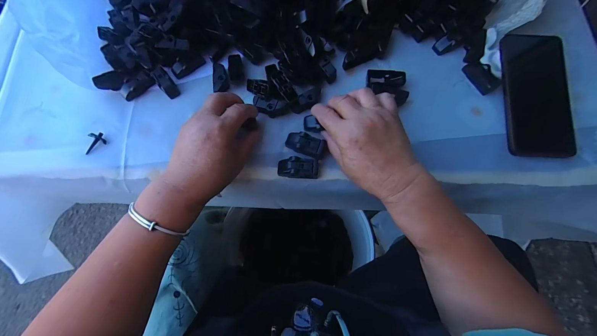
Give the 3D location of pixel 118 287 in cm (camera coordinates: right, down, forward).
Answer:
(-15.9, 10.6, 23.7)

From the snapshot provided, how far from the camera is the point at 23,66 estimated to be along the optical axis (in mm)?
382

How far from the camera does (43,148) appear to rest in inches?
13.45

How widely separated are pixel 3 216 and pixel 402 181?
0.566 metres

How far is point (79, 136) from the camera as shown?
345 millimetres

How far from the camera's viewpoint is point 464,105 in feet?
1.204

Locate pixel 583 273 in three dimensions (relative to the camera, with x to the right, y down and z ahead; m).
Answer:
(0.831, 0.309, 0.783)

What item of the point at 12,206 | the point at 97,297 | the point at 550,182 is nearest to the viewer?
the point at 97,297

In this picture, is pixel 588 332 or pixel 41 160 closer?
pixel 41 160

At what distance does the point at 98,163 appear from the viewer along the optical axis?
13.26 inches

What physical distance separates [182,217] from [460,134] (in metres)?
0.348

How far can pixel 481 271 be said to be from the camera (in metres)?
0.257

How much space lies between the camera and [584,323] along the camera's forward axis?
745mm

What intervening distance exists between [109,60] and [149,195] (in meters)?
0.235

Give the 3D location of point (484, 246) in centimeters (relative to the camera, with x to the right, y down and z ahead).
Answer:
(18.5, 7.8, 26.7)

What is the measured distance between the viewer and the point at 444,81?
1.243 ft

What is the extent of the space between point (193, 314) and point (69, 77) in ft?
1.140

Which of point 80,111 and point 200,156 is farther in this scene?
point 80,111

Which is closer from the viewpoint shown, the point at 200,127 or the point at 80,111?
the point at 200,127

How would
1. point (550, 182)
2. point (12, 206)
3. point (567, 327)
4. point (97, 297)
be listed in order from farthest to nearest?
point (567, 327)
point (12, 206)
point (550, 182)
point (97, 297)

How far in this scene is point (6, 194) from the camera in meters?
0.404

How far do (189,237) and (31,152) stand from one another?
0.223 m

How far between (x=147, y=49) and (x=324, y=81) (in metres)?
0.248
